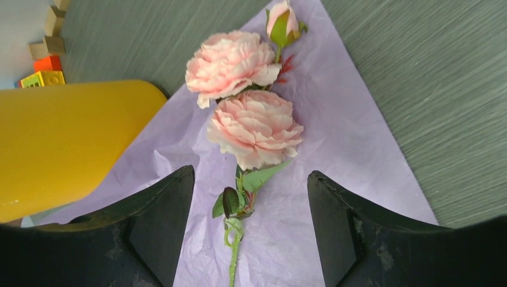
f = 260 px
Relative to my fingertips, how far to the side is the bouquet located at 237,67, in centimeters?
1.0 cm to the left

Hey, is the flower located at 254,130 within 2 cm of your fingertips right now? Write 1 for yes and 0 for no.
0

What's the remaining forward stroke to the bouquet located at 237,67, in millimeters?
~79 mm

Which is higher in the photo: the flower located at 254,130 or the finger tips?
the flower located at 254,130

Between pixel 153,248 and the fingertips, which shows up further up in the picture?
the fingertips

